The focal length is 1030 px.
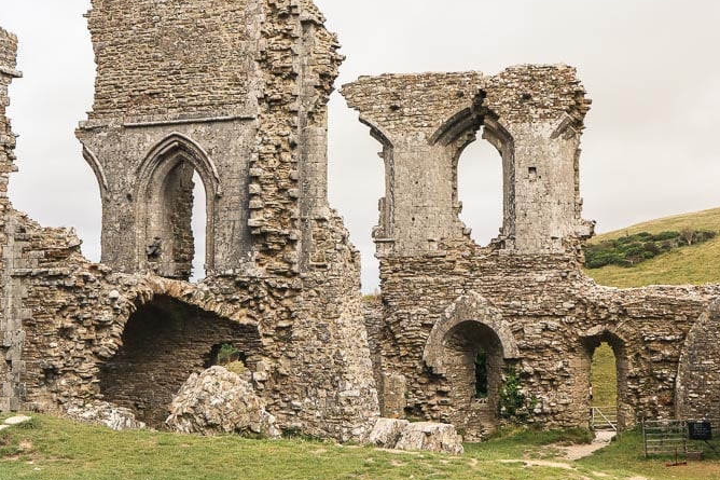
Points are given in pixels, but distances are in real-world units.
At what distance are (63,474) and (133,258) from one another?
11.1 meters

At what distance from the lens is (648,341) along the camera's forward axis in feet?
82.4

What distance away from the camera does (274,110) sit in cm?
2197

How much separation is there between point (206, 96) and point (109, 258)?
14.9ft

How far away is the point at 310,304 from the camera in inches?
826

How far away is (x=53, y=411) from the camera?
59.3 ft

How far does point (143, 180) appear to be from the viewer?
2333 cm

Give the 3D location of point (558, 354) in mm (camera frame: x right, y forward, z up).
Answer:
(5027, 26080, -2883)

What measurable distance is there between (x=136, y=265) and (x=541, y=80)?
11.6 meters

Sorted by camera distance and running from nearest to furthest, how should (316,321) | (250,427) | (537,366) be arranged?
(250,427)
(316,321)
(537,366)

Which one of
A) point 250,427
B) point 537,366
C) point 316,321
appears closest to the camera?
point 250,427

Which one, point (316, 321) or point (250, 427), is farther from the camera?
point (316, 321)

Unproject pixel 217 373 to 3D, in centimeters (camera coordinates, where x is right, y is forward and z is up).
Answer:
(-238, 1713, -222)

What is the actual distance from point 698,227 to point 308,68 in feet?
103

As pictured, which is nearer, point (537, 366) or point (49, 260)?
point (49, 260)

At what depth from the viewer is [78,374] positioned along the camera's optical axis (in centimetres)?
1837

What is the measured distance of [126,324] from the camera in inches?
841

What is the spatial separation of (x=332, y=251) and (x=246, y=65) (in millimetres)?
4655

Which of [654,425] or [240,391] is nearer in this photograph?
[240,391]

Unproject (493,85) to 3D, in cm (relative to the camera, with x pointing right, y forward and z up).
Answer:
(356, 2734, 413)

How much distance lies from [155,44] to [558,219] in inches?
443

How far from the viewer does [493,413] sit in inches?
1052

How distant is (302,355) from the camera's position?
68.1 ft
